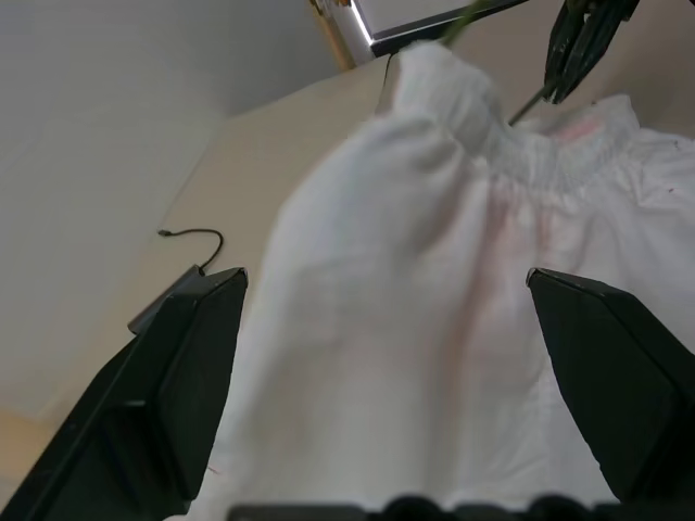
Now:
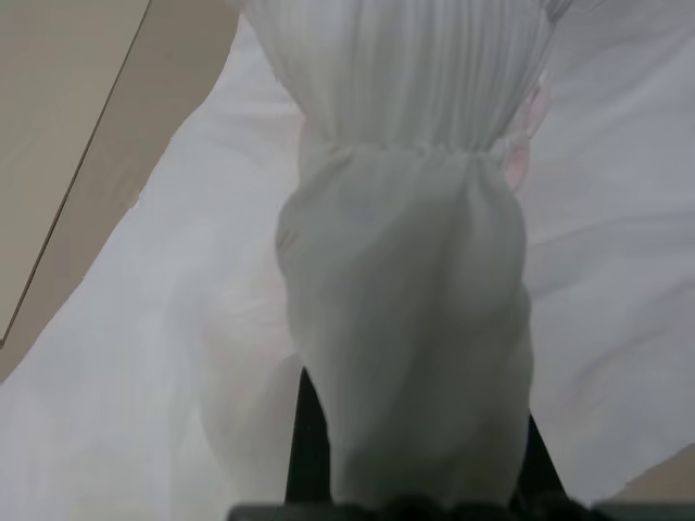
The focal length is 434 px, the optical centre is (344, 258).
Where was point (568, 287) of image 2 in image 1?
hidden
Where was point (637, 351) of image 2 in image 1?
out of view
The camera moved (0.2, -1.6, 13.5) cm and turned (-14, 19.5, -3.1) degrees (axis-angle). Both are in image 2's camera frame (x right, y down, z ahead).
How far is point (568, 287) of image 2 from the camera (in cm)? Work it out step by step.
In image 1: hidden, so can't triangulate
Estimated depth ≈ 17.1 cm
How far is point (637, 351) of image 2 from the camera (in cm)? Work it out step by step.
In image 1: out of view, so can't triangulate
Estimated depth ≈ 15.8 cm
